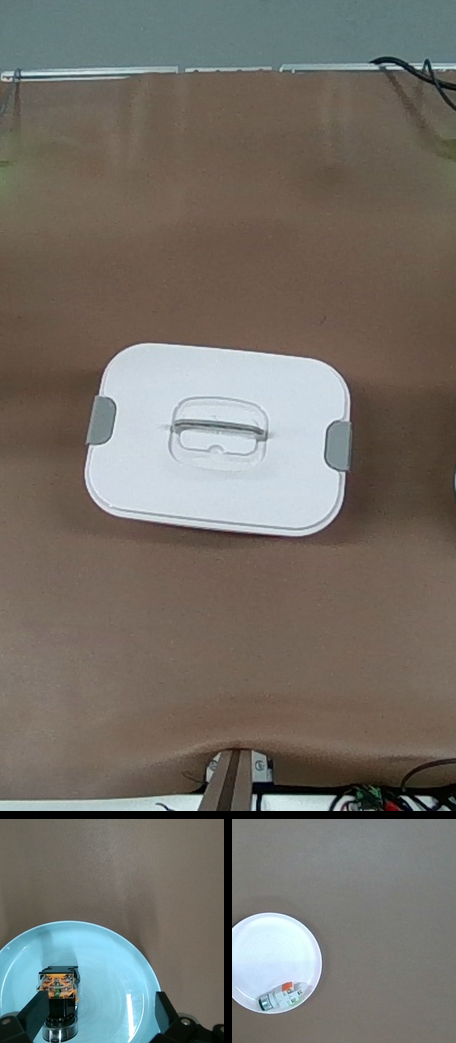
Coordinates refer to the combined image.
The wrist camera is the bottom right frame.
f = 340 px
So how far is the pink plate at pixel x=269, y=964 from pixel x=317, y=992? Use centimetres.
about 10.2 cm
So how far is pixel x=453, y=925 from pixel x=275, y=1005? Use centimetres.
about 35.5 cm
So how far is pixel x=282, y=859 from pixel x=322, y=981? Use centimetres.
about 23.2 cm
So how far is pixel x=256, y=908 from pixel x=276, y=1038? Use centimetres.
about 25.1 cm
